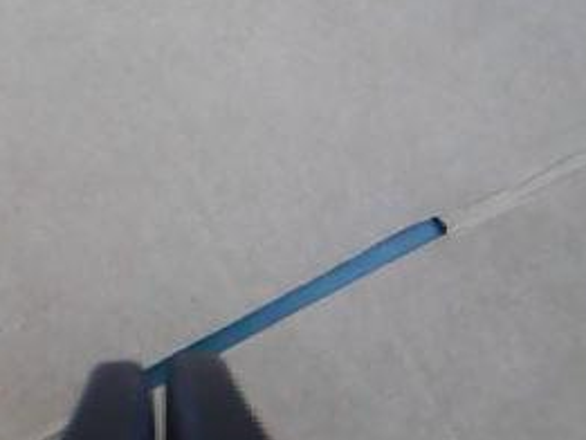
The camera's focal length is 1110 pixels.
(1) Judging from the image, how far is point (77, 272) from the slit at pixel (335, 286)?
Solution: Around 4.5 cm, point to point.
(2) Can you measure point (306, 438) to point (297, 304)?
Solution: Somewhere around 2.3 cm.
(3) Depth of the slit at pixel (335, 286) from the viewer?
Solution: It's roughly 19.8 cm from the lens.
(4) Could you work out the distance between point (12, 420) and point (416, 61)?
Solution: It comes to 9.5 cm.
